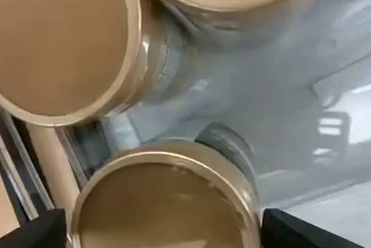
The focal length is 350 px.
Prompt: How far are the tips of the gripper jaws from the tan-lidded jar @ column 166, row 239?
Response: 0.6 centimeters, roughly.

